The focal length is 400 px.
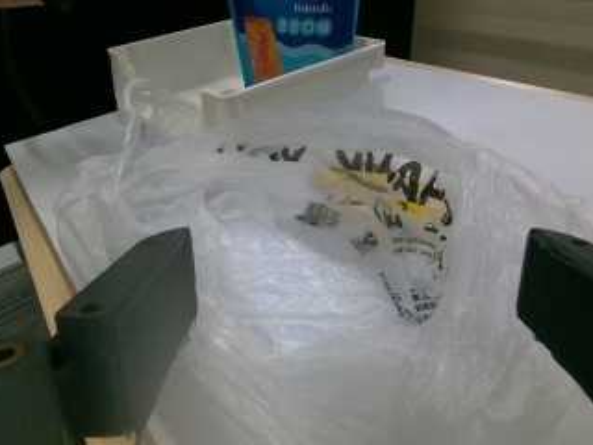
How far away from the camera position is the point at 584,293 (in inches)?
2.80

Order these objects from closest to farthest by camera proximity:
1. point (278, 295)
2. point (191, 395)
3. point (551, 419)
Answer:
point (551, 419)
point (191, 395)
point (278, 295)

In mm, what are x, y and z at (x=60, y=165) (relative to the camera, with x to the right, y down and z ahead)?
(-251, -60, 441)

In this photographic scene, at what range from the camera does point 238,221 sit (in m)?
0.295

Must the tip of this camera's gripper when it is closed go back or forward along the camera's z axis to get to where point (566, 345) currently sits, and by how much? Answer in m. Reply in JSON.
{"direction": "back", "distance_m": 0.035}

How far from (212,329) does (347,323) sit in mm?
76

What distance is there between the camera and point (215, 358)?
216mm

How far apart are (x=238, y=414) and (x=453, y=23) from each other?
5.455 ft

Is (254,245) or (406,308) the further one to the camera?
(254,245)

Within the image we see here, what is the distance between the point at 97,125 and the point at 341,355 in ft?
1.511

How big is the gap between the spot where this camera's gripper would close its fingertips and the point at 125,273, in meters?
0.059

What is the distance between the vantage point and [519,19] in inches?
51.51

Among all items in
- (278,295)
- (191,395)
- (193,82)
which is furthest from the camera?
(193,82)

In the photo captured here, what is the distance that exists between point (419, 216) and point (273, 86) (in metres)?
0.184

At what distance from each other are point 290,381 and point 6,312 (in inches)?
54.11

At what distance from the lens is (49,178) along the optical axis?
0.421 m

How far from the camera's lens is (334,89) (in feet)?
1.254

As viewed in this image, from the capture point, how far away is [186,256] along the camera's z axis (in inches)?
3.78

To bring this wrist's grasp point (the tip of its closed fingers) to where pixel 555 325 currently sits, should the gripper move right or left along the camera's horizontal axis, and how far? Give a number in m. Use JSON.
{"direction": "right", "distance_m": 0.038}

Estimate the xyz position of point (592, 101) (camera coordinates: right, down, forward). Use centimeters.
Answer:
(31.8, -13.1, 41.3)

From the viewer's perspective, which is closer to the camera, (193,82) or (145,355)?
(145,355)

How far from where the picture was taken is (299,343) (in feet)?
0.707

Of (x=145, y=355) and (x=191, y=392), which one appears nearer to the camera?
(x=145, y=355)

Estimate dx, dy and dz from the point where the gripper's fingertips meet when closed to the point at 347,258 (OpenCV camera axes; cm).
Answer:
(1.8, 1.5, 14.8)

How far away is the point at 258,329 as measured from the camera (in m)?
0.227

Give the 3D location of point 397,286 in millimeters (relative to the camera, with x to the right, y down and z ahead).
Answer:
(59, 37, 232)

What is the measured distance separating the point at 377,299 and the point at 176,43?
469 mm
